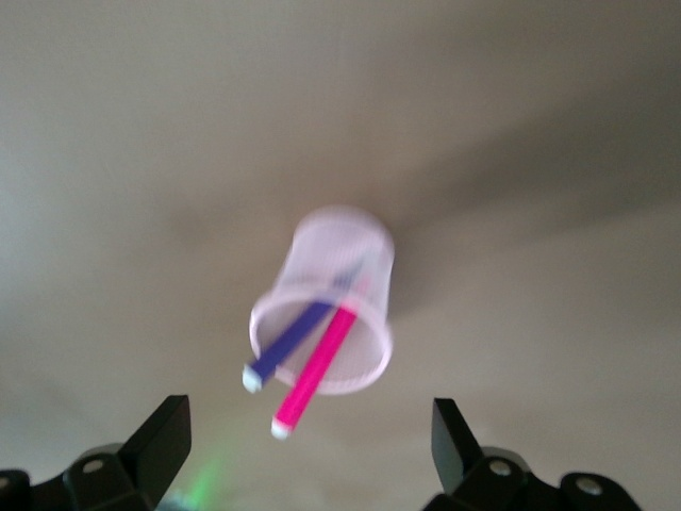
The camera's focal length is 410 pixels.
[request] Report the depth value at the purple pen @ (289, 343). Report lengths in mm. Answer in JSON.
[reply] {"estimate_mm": 275}
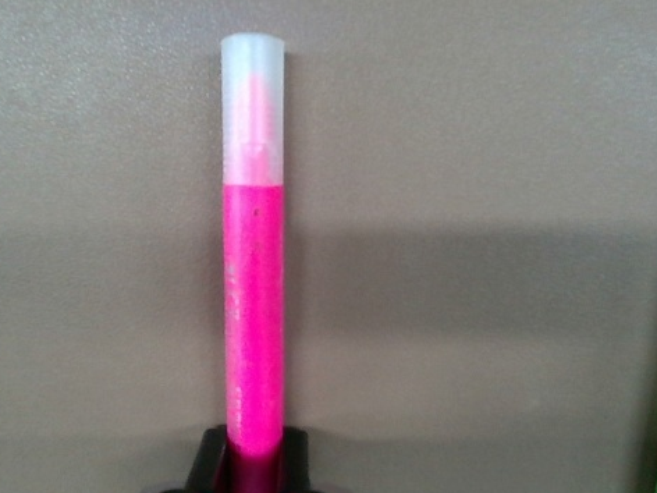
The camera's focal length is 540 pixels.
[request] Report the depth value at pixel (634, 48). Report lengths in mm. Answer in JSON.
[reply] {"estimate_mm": 144}
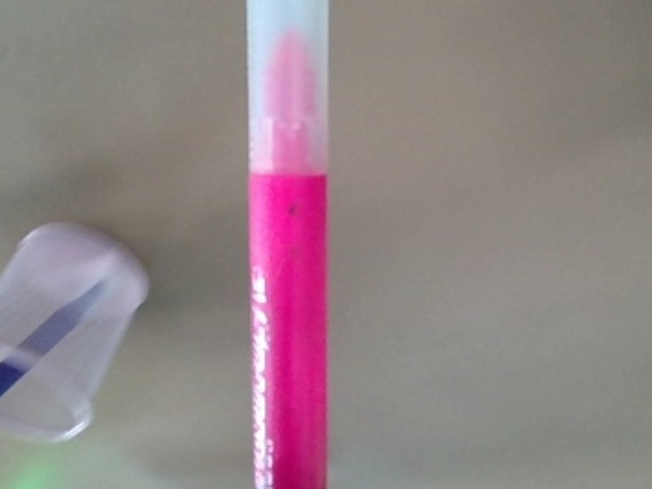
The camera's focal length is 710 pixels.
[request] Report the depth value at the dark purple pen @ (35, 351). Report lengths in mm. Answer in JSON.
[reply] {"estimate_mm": 367}
